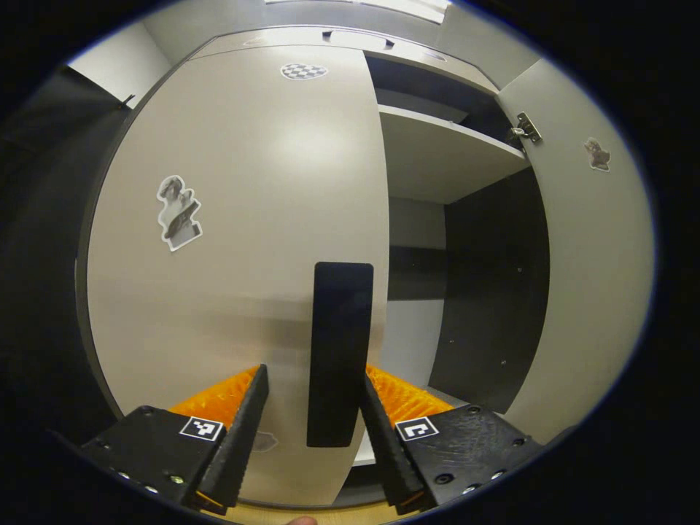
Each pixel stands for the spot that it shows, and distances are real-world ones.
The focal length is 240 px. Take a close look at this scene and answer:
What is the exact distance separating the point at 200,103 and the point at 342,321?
0.229 meters

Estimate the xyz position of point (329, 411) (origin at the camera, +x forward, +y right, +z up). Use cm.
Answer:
(10.5, -0.8, -9.4)

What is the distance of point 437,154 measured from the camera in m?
0.256

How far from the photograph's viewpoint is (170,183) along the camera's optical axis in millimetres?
119

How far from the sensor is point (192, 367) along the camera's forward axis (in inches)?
4.51

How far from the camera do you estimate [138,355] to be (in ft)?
0.341

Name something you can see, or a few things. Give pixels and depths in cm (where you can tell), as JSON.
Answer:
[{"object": "figure cutout", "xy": [179, 213], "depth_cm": 12.0}, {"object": "checkered heart", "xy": [303, 71]}]

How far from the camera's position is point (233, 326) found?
124 mm

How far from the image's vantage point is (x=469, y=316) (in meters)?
0.382

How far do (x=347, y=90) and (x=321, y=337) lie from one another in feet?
0.724

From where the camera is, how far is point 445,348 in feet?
1.440

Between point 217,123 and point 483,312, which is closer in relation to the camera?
point 217,123

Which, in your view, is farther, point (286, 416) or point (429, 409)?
point (286, 416)

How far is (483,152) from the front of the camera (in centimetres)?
23.0

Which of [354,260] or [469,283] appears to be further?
[469,283]

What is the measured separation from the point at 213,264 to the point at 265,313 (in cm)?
4.7

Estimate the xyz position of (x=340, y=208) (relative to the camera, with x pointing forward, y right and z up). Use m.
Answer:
(0.141, -0.006, 0.038)

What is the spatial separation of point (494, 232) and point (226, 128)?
1.257ft
